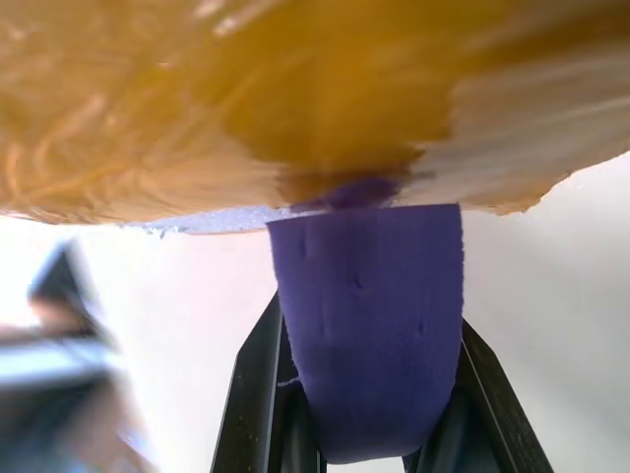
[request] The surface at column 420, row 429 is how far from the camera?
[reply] The surface at column 420, row 429 sits about 6.2 centimetres away.
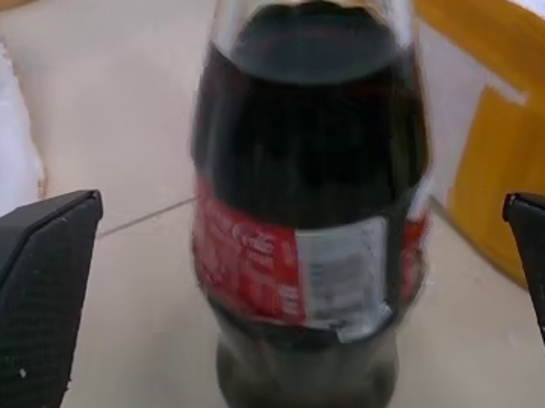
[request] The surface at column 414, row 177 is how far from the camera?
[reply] The surface at column 414, row 177 sits about 13.6 centimetres away.
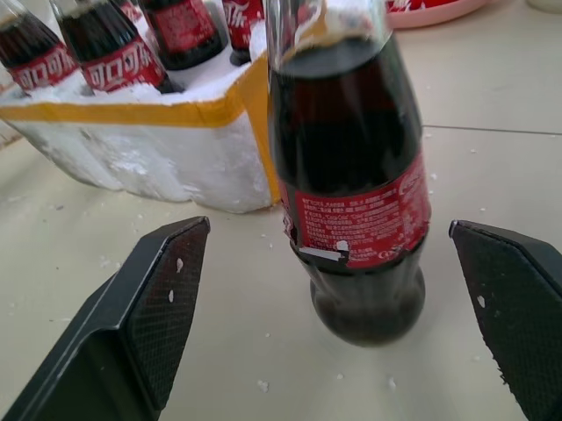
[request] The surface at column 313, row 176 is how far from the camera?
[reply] The surface at column 313, row 176 sits about 9.9 centimetres away.
